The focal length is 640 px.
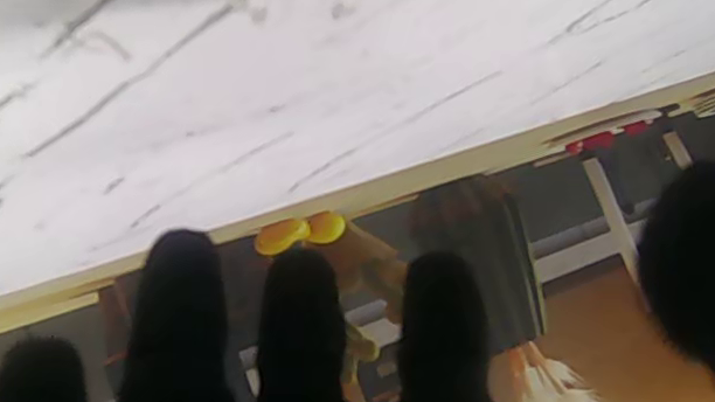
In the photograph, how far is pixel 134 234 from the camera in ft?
1.005

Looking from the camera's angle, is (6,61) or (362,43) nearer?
(6,61)

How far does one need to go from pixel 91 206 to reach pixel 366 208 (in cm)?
42.7

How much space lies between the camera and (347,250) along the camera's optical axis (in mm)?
658

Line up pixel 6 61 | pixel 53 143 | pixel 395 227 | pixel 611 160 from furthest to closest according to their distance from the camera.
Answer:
pixel 611 160, pixel 395 227, pixel 53 143, pixel 6 61

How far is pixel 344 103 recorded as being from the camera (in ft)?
0.813

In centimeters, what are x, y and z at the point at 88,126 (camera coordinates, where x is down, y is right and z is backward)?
(-2.1, -7.9, -18.7)

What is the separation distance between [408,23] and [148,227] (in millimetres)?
166

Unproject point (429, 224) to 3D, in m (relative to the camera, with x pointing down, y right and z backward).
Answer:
(0.028, 0.076, -0.695)

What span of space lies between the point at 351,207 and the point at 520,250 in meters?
0.205

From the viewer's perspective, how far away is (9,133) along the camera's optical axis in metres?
0.175

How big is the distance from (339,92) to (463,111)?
0.311 feet

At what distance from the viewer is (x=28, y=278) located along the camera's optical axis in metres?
0.309

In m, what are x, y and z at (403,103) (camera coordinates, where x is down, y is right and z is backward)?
(-0.039, 0.018, -0.270)

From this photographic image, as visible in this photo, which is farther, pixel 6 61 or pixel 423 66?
pixel 423 66

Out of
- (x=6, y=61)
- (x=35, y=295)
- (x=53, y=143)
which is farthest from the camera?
(x=35, y=295)

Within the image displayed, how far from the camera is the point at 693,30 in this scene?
32.3 centimetres

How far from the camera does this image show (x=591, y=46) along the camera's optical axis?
29.0 centimetres

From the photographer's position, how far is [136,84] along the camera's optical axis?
6.95 inches

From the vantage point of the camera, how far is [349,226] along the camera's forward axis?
2.176 ft

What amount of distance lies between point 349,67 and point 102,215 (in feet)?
0.409

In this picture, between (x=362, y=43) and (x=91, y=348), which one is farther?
(x=91, y=348)

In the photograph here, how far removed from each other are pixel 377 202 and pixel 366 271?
72mm
